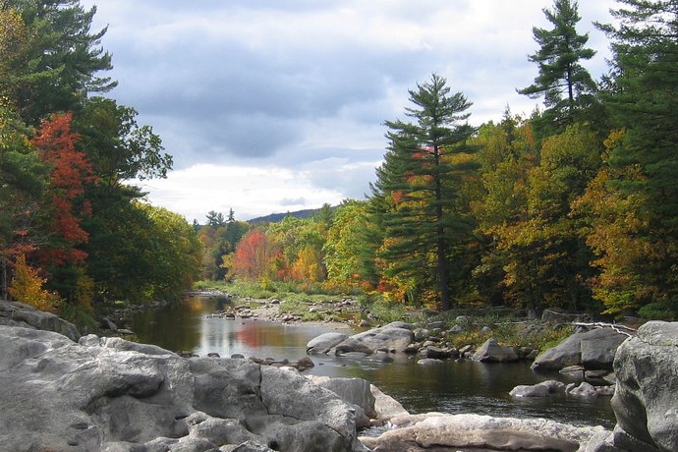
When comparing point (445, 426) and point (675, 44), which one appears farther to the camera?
point (675, 44)

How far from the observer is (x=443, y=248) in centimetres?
4460

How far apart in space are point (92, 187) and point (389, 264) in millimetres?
20910

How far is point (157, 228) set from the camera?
163ft

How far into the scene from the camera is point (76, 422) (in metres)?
12.5

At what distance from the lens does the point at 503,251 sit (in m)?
41.9

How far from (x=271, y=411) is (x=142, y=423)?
91.8 inches

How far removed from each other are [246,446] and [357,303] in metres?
51.4

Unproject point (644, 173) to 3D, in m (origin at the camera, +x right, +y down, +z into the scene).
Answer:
(12.14, -2.10, 32.61)

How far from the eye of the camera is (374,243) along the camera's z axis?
5423 centimetres

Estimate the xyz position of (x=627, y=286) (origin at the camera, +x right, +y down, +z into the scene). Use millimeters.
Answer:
(11625, 2447, 32986)

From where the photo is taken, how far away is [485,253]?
44385 millimetres

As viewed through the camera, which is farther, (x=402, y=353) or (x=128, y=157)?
(x=128, y=157)

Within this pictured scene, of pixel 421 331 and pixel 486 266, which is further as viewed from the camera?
pixel 486 266

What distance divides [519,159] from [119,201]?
2264cm

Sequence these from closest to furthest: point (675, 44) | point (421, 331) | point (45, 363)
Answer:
point (45, 363)
point (675, 44)
point (421, 331)

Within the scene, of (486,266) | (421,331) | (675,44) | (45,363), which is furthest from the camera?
(486,266)

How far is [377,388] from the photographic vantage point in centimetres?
2142

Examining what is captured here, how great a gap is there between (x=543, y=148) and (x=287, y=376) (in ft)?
94.5

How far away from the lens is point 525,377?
2535 cm

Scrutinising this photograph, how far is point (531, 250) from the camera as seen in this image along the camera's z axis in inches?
1603

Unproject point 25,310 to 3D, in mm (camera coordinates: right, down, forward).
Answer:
(-9612, 2579, 23467)

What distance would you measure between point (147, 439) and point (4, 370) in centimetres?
328
